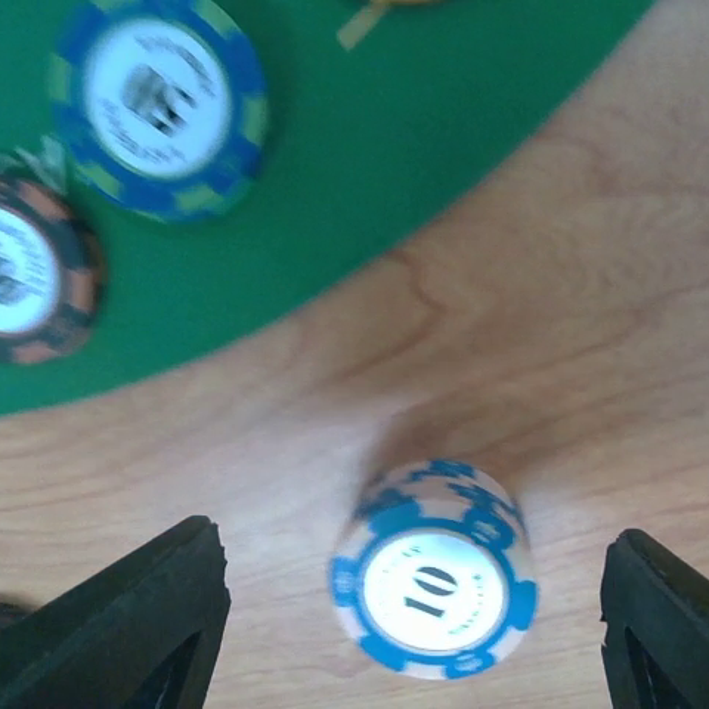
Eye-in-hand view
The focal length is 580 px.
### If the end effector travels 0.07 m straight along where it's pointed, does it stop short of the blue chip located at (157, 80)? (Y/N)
N

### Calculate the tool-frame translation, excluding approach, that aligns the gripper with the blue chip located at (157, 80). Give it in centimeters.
Shift 4.8 cm left and 7.1 cm up.

